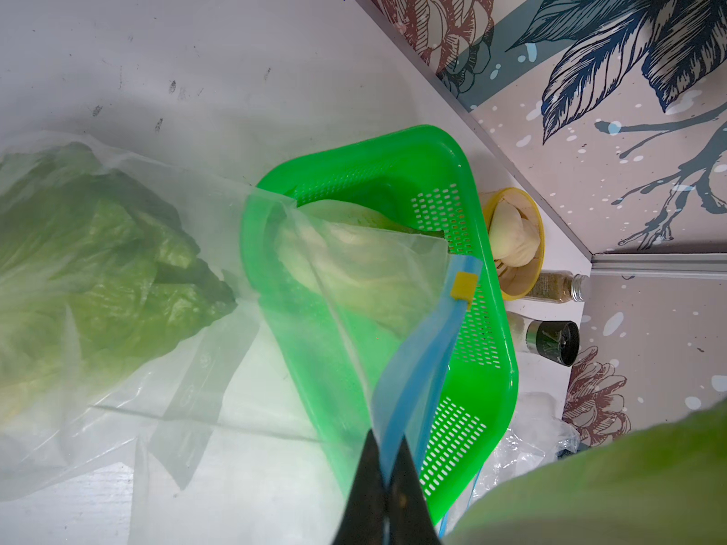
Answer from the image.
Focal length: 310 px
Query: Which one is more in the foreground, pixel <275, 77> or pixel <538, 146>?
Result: pixel <275, 77>
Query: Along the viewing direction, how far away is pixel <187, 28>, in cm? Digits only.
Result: 28.3
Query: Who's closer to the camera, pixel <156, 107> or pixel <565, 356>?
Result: pixel <156, 107>
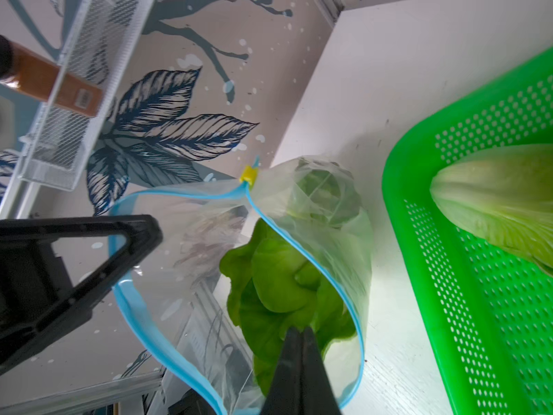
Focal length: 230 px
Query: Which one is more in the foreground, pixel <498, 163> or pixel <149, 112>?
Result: pixel <498, 163>
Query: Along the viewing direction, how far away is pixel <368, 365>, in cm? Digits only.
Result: 31.5
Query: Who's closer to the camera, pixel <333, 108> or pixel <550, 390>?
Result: pixel <550, 390>
